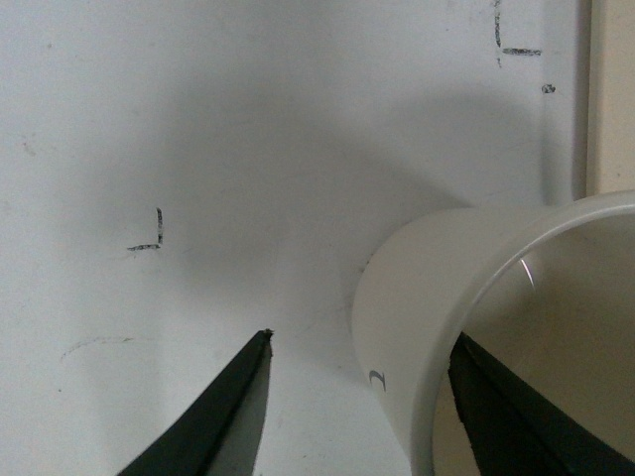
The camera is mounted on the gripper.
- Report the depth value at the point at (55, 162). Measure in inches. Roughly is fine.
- 6 inches
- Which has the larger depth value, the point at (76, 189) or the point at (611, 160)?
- The point at (611, 160)
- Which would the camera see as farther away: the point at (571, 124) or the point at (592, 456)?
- The point at (571, 124)
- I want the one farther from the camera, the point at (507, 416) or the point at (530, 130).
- The point at (530, 130)
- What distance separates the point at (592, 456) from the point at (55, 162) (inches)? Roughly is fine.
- 7 inches
